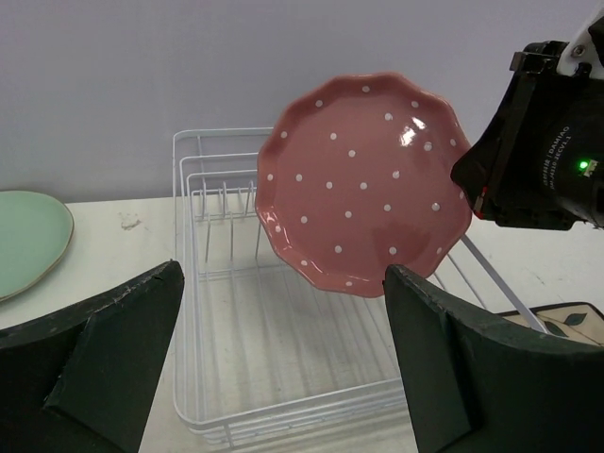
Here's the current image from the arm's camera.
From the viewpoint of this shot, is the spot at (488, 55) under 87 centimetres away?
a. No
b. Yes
b
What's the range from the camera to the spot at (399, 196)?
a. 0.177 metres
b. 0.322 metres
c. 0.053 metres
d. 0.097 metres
b
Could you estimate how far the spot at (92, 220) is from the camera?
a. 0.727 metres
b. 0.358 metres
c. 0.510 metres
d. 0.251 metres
c
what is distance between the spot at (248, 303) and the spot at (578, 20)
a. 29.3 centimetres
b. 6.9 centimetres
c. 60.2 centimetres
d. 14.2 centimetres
c
